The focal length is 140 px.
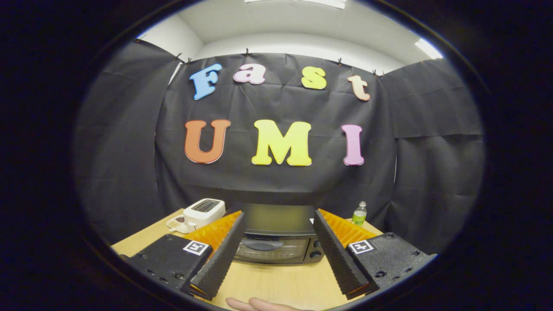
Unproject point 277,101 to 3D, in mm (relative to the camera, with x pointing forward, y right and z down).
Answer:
(818, -21, -412)

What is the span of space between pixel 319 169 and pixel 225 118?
0.650 meters

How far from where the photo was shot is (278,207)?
48.5 cm

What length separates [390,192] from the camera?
789mm

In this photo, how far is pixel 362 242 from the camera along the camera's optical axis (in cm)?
6.1

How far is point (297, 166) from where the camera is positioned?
0.761m

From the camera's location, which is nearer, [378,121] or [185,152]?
[185,152]

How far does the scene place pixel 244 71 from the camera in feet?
2.658

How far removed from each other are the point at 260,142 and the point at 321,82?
2.298 feet

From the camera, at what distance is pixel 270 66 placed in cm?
83.8

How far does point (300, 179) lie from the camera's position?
0.749 meters

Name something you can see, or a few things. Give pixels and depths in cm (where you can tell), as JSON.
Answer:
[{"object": "green label", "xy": [359, 214], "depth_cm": 45.0}, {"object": "black box-shaped toaster oven", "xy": [276, 235], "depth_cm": 29.1}, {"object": "pale wooden tabletop", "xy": [276, 280]}, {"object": "white slot toaster", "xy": [204, 211], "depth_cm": 42.7}, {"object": "black cloth wall", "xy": [276, 181], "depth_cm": 73.9}]

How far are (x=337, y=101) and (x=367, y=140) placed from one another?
0.380 meters

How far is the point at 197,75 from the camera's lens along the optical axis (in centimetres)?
75.3

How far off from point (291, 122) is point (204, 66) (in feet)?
3.100

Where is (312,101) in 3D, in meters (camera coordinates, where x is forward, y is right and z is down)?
(0.839, 0.214, -0.433)
